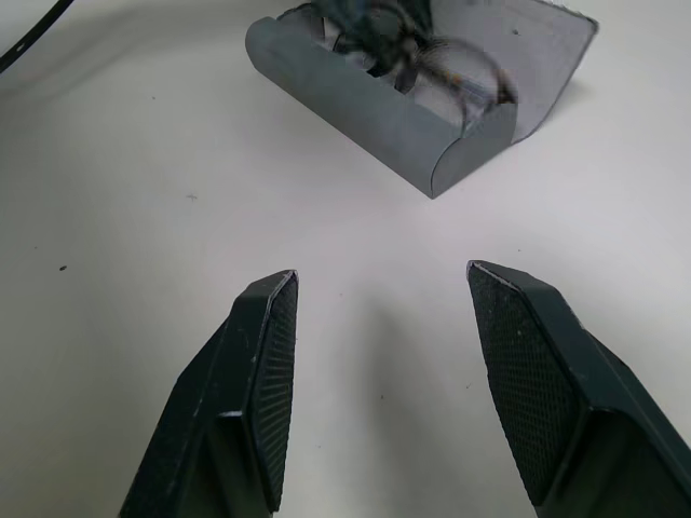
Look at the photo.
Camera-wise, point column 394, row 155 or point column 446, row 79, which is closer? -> point column 394, row 155
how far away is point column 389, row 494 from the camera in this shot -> 4.8 inches
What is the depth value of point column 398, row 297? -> 6.4 inches
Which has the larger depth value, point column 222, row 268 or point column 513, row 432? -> point column 222, row 268
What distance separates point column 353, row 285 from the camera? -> 6.6 inches
